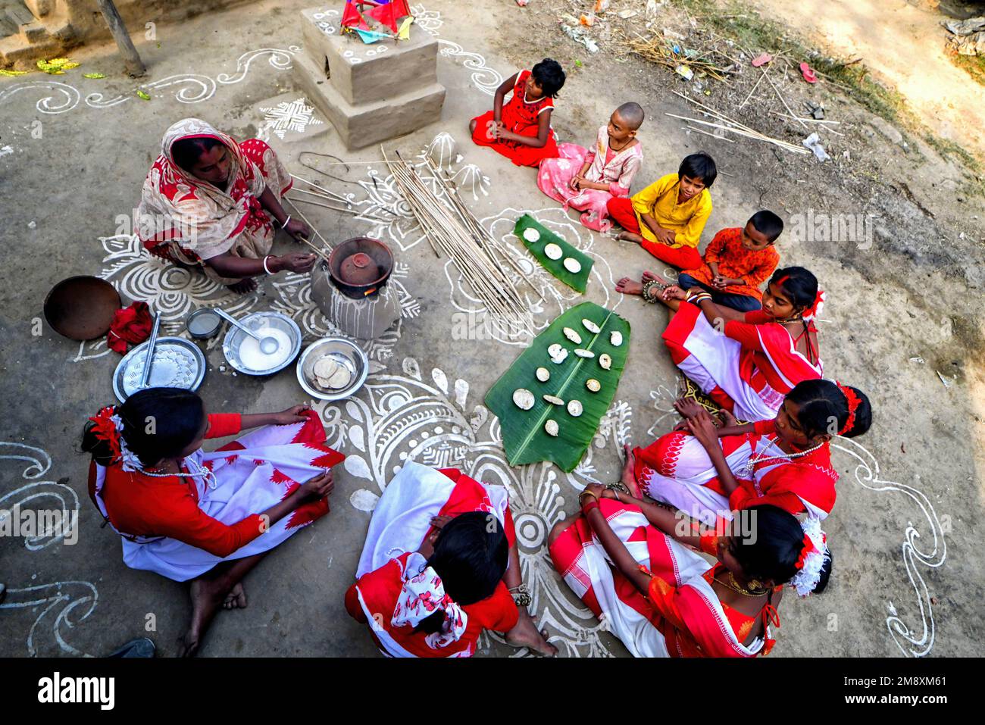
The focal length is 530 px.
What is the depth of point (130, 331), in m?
3.199
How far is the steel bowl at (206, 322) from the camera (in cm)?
333.2
